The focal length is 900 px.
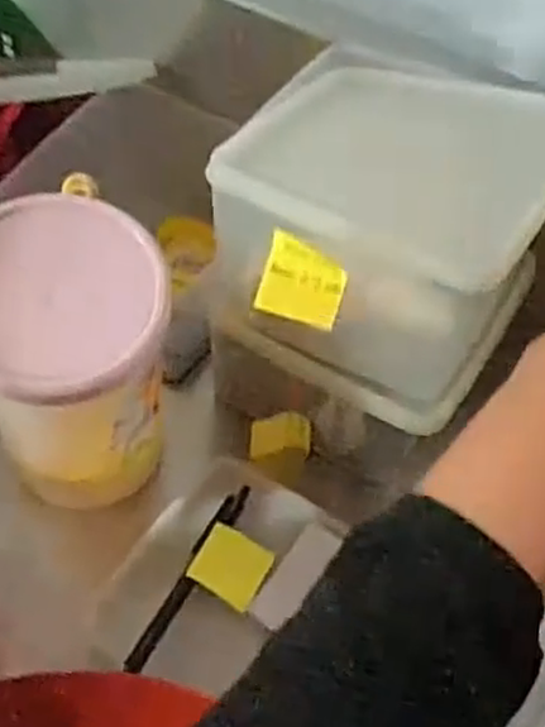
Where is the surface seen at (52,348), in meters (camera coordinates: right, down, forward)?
(-0.097, -0.007, 0.397)

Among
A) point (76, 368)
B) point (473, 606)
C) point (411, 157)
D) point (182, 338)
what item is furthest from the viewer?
point (182, 338)

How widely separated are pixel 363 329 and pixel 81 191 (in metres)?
0.157

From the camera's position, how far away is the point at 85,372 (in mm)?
392

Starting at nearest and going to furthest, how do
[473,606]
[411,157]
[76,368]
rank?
[473,606]
[76,368]
[411,157]

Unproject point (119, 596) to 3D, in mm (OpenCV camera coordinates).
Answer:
(-83, 126, 473)

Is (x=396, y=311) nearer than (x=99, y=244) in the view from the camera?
No

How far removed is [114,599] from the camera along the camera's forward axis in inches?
18.56

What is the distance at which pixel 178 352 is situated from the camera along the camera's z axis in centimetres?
55.9

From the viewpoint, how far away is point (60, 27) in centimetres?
62.5

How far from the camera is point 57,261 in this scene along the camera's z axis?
409 millimetres

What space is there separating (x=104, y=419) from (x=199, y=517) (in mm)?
97

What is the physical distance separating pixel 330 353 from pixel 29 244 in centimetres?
16.0

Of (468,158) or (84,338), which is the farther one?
(468,158)

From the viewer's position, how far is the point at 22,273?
1.337 feet

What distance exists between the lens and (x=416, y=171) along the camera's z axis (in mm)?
465

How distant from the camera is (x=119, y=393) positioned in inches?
17.34

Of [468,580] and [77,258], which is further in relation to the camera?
[77,258]

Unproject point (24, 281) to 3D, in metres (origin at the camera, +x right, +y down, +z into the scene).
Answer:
(-0.112, -0.037, 0.406)

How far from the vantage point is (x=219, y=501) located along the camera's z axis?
0.515m

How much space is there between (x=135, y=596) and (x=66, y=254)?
0.618ft

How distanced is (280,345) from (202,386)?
12.7 cm

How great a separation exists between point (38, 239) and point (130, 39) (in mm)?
297
